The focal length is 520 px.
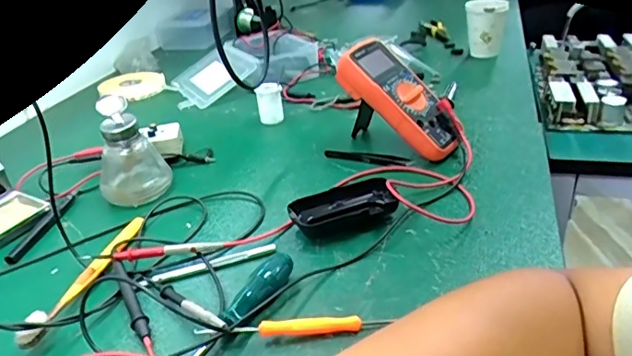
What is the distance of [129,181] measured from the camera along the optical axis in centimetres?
62.3

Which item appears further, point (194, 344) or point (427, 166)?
point (427, 166)

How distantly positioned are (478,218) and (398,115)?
0.158 metres

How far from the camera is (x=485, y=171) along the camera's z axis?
58.5cm

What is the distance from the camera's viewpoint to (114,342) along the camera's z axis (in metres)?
0.429

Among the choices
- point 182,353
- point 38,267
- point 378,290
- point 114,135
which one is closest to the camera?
point 182,353

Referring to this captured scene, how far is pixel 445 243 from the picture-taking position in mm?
496

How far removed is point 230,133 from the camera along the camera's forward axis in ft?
2.475

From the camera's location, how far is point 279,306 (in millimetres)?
447

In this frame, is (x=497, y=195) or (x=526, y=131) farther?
(x=526, y=131)

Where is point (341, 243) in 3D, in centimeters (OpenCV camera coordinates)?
(2.5, 6.4, 51.2)

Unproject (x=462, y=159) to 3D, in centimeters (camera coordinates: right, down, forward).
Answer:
(17.0, -2.2, 61.3)

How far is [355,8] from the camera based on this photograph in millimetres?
1443

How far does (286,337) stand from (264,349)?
0.73 inches

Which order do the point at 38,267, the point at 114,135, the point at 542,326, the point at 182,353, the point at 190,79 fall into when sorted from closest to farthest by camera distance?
the point at 542,326
the point at 182,353
the point at 38,267
the point at 114,135
the point at 190,79

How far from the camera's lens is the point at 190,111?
0.840m

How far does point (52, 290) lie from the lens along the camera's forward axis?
0.494m

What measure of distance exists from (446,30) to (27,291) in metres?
0.846

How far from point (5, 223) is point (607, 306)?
57.6 centimetres

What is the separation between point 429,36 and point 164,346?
85.0 cm

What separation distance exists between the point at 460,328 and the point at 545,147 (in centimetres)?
46.0

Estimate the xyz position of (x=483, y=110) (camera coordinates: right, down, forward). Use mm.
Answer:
(235, -95, 736)
